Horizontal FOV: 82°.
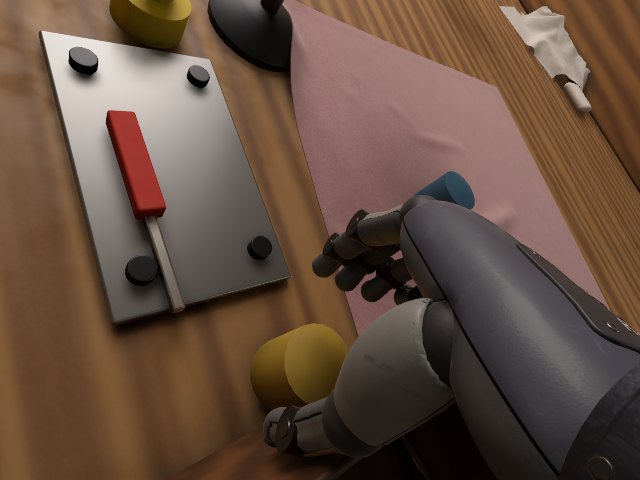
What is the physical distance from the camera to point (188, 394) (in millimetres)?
228

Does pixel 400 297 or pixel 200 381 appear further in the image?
pixel 200 381

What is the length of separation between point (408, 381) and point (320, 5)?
0.557 metres

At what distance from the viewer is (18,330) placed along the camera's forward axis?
0.643 feet

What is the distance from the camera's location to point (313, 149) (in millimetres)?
383

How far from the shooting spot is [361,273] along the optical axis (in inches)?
8.41

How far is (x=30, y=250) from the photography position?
8.39 inches

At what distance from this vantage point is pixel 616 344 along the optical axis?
74 mm

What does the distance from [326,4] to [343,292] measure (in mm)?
430

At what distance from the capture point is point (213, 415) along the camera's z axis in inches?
9.11

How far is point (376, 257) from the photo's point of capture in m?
0.205

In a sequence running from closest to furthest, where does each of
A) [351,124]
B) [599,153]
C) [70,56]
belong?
[70,56] → [351,124] → [599,153]

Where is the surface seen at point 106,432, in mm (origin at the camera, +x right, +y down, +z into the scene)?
(-115, 104, 199)

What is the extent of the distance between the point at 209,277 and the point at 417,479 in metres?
0.220

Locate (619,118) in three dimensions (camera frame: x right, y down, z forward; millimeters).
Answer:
(939, -381, 1156)

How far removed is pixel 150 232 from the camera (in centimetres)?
23.9

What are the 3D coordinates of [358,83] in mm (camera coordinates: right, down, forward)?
(51, -206, 486)

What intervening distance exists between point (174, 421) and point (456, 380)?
194 mm

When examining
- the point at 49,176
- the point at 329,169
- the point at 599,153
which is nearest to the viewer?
the point at 49,176

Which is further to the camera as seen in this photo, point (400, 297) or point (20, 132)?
point (20, 132)

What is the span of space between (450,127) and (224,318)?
48.8cm

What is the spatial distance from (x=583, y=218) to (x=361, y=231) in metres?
0.795

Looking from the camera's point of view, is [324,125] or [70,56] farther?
[324,125]
